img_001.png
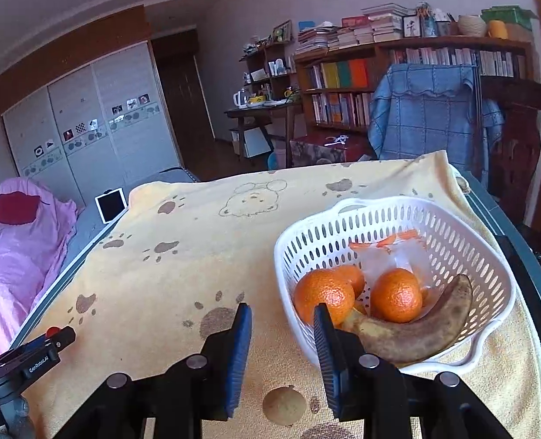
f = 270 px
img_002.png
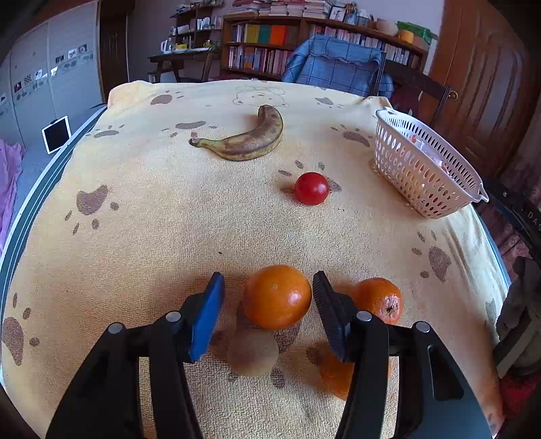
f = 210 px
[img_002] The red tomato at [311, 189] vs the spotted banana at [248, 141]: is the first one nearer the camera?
yep
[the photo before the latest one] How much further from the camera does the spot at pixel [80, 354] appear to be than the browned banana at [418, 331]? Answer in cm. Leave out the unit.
9.5
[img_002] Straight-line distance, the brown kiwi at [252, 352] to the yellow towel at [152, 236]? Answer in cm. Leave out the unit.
11.2
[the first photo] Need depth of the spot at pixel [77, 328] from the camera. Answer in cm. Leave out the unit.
27.7
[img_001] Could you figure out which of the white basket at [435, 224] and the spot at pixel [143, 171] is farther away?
spot at pixel [143, 171]
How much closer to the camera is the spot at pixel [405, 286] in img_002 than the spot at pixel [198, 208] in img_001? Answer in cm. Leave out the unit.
32.9
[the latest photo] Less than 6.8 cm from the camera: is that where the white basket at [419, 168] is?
nope
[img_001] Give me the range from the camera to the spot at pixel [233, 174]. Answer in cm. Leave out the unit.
306.9
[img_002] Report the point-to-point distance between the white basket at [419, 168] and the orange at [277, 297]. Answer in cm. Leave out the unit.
19.0
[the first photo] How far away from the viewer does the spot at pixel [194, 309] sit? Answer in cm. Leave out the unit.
27.4
